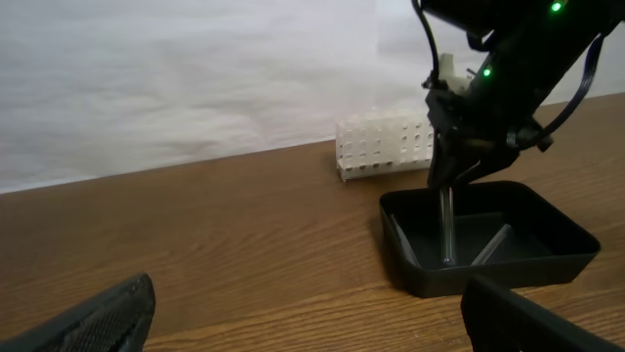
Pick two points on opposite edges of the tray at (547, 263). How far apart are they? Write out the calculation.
True size ≈ 19.1 cm
Edge pixels: (390, 246), (581, 227)
Apparent size = √((581 − 390)² + (246 − 227)²) = 192 px
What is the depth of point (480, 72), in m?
0.26
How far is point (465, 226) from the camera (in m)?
0.39
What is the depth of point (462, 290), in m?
0.30
